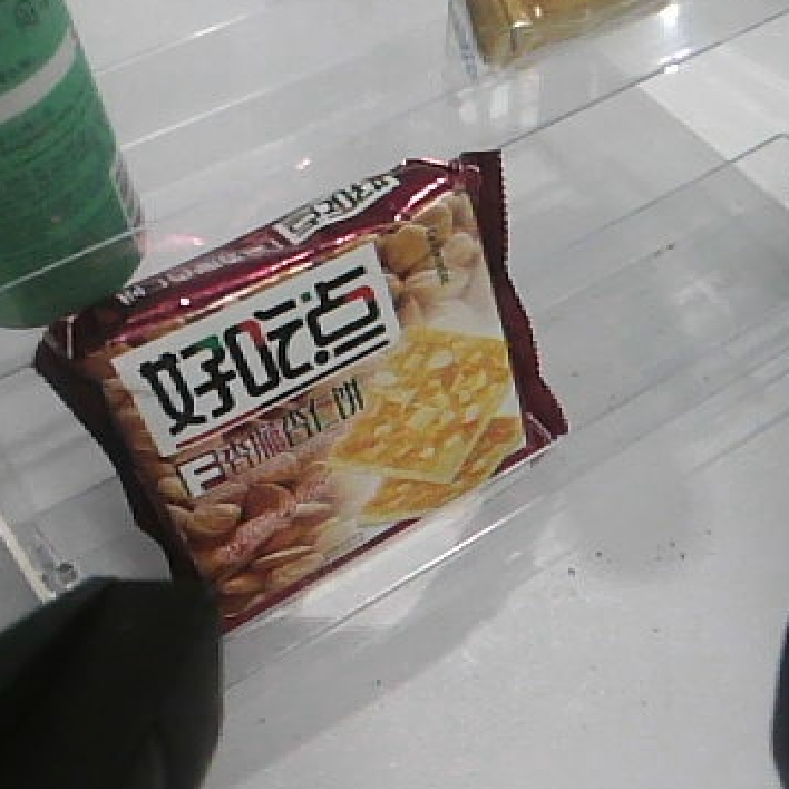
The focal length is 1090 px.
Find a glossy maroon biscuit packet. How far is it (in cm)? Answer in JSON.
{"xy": [324, 377], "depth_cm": 32.8}
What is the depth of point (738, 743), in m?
0.358
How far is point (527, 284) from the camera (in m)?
0.477
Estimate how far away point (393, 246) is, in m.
0.323
